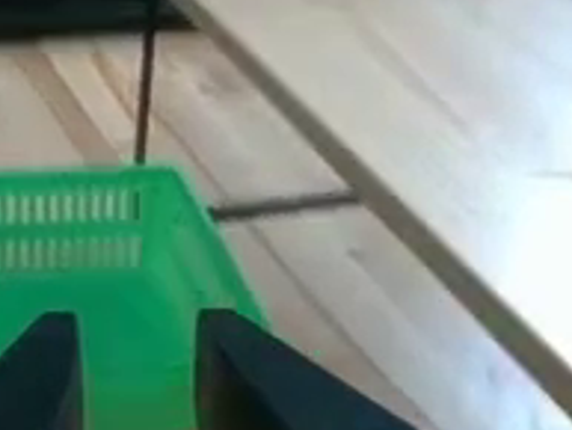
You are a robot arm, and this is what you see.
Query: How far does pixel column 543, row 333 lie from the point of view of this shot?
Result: I'd say 0.270 m.
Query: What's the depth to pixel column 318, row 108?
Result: The depth is 0.360 m.
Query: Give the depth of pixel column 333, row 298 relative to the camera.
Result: About 0.510 m from the camera.
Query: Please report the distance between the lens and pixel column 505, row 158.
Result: I'd estimate 0.351 m.
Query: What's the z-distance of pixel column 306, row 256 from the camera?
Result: Pixel column 306, row 256 sits about 0.536 m away.
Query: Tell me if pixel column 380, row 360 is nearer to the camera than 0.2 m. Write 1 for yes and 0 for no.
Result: 0
